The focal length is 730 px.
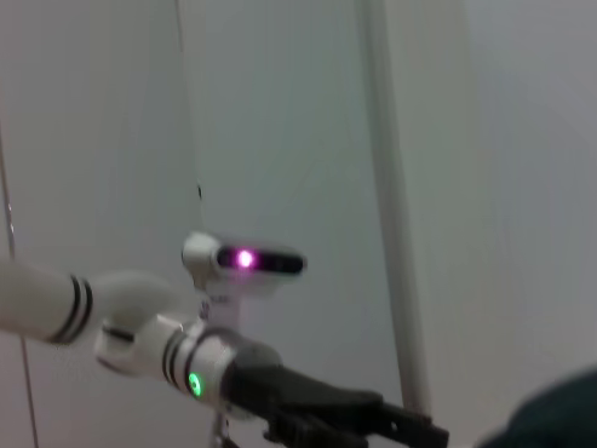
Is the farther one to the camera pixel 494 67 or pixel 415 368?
pixel 415 368

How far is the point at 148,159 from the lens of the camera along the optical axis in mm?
1429

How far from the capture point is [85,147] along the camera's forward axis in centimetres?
142.3

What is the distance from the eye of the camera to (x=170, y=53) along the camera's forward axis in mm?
1420

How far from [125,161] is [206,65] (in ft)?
0.79

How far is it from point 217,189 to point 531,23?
72.4 cm

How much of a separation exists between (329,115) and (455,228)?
0.38m

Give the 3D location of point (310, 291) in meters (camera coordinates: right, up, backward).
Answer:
(0.023, -0.127, -1.390)

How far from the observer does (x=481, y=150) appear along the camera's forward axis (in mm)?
1004

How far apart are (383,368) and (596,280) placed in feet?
2.05

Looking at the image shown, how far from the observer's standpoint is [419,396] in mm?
1338

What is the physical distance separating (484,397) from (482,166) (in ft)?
1.16

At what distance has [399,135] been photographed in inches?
50.10

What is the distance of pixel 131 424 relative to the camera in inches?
56.10

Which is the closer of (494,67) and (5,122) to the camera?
(494,67)

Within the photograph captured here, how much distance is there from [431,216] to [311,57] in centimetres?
39.7

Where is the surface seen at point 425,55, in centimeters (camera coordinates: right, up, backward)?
(19.7, 26.2, -112.5)

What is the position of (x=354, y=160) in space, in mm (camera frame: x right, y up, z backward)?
(104, 119, -1361)

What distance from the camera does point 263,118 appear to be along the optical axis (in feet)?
4.55

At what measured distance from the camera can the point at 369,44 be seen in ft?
4.41

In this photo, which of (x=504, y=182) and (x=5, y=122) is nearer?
(x=504, y=182)
